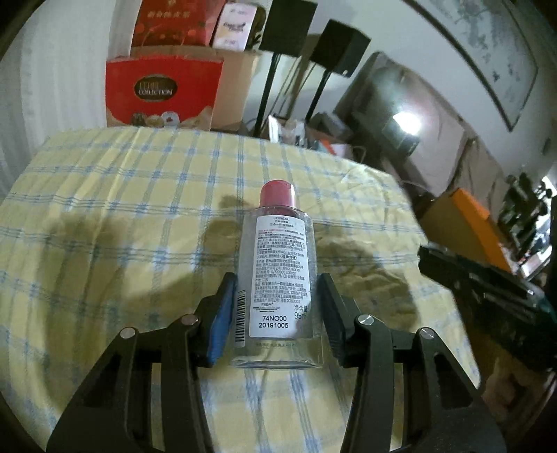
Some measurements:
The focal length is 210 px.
The surface at (x=114, y=167) — depth?
A. 0.092 metres
B. 0.173 metres
Answer: B. 0.173 metres
The checked cloth located at (x=139, y=194) is how far from the camera?
A. 0.052 metres
B. 0.092 metres
C. 0.164 metres
D. 0.029 metres
Answer: C. 0.164 metres
Which object has the greater depth, the surface at (x=305, y=135) or the surface at (x=170, y=79)?
A. the surface at (x=170, y=79)
B. the surface at (x=305, y=135)
Answer: B. the surface at (x=305, y=135)
How far are the surface at (x=170, y=79) and the checked cloth located at (x=139, y=194) from each other?
A. 0.405 metres
B. 0.673 metres
Answer: A. 0.405 metres
How far are the surface at (x=166, y=206) and the surface at (x=398, y=157) from each other?
A. 1.124 metres
B. 1.956 metres
C. 0.646 metres
Answer: C. 0.646 metres
